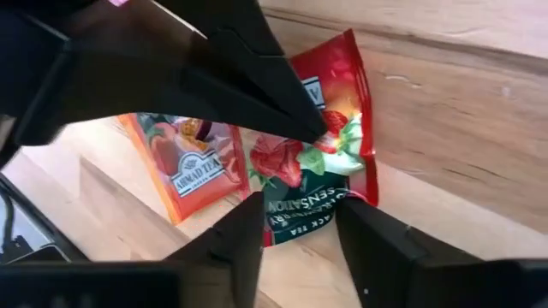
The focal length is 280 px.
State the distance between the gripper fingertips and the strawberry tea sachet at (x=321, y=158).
0.8in
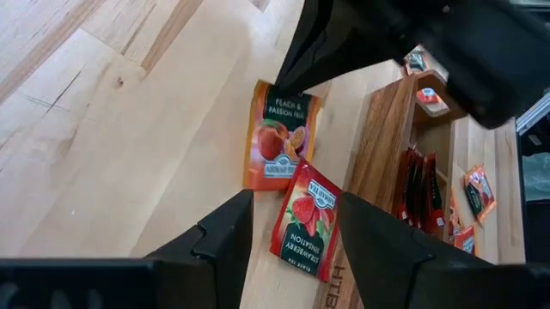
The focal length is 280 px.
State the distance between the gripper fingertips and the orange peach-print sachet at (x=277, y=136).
4.4in
